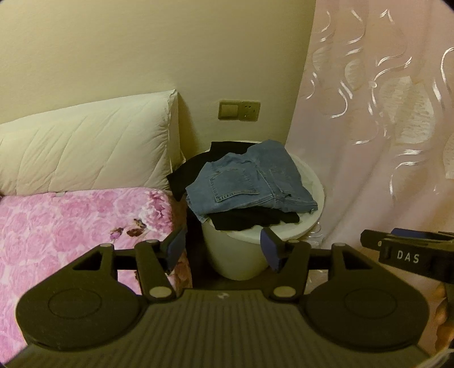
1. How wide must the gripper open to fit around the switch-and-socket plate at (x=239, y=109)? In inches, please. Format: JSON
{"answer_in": 3.4}
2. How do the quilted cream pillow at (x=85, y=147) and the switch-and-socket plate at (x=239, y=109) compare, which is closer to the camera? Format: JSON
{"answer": "quilted cream pillow"}
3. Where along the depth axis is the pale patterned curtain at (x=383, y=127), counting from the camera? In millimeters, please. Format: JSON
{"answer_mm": 443}
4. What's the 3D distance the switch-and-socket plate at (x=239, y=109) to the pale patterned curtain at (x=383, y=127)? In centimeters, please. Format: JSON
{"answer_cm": 58.3}
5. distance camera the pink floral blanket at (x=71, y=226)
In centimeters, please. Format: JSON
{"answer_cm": 56.6}
